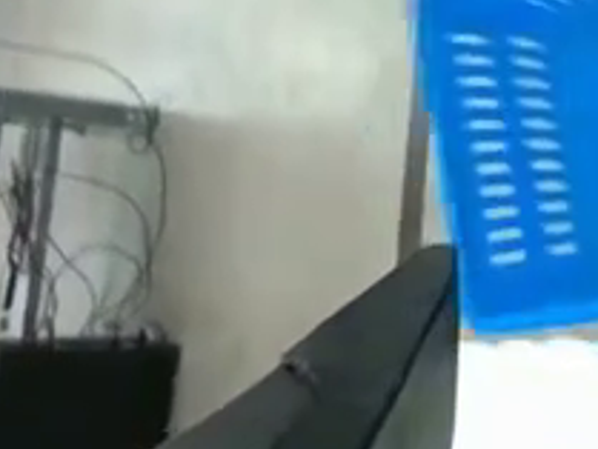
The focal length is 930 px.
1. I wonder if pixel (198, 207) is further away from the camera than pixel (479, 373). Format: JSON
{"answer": true}
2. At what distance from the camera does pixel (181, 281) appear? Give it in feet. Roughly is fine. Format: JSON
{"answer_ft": 9}
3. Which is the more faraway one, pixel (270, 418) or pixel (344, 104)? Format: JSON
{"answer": "pixel (344, 104)"}
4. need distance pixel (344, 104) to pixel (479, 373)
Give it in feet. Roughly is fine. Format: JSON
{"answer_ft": 7}
